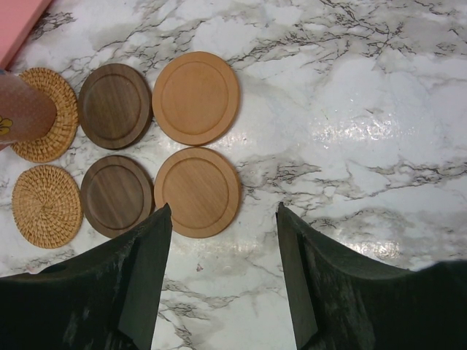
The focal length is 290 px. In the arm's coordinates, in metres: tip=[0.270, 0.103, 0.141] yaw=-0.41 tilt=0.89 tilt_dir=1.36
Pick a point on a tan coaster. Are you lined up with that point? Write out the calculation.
Tan coaster: at (198, 182)
Spot straight below the gripper: (262, 196)
Gap right in the picture ≈ -0.061 m
Gap up in the picture ≈ 0.014 m
Picture right, in the arm's axes = (cos(yaw), sin(yaw)) = (cos(-0.41), sin(-0.41)) = (0.917, -0.399)
Picture up, in the arm's axes = (-sin(yaw), cos(yaw)) = (0.399, 0.917)
Move = gap right × picture right + gap up × picture up = -0.061 × (0.917, -0.399) + 0.014 × (0.399, 0.917) = (-0.050, 0.037) m
Goal = tip + move = (0.270, 0.103) + (-0.050, 0.037) = (0.220, 0.140) m
Length of the move = √((-0.050)² + 0.037²) = 0.062 m
Lined up (within 0.02 m)? 0.062 ≥ 0.02, so no
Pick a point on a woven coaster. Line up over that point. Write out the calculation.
Woven coaster: at (47, 211)
Spot straight below the gripper: (262, 196)
Gap right in the picture ≈ -0.246 m
Gap up in the picture ≈ -0.018 m
Picture right, in the arm's axes = (cos(yaw), sin(yaw)) = (cos(-0.41), sin(-0.41)) = (0.917, -0.399)
Picture up, in the arm's axes = (-sin(yaw), cos(yaw)) = (0.399, 0.917)
Move = gap right × picture right + gap up × picture up = -0.246 × (0.917, -0.399) + (-0.018) × (0.399, 0.917) = (-0.233, 0.082) m
Goal = tip + move = (0.270, 0.103) + (-0.233, 0.082) = (0.037, 0.185) m
Length of the move = √((-0.233)² + 0.082²) = 0.247 m
Lined up already (within 0.02 m)? 0.247 ≥ 0.02, so no
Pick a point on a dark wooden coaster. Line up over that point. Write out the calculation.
Dark wooden coaster: at (114, 101)
Spot straight below the gripper: (262, 196)
Gap right in the picture ≈ -0.152 m
Gap up in the picture ≈ 0.100 m
Picture right, in the arm's axes = (cos(yaw), sin(yaw)) = (cos(-0.41), sin(-0.41)) = (0.917, -0.399)
Picture up, in the arm's axes = (-sin(yaw), cos(yaw)) = (0.399, 0.917)
Move = gap right × picture right + gap up × picture up = -0.152 × (0.917, -0.399) + 0.100 × (0.399, 0.917) = (-0.099, 0.152) m
Goal = tip + move = (0.270, 0.103) + (-0.099, 0.152) = (0.171, 0.255) m
Length of the move = √((-0.099)² + 0.152²) = 0.181 m
Lined up already (within 0.02 m)? 0.181 ≥ 0.02, so no
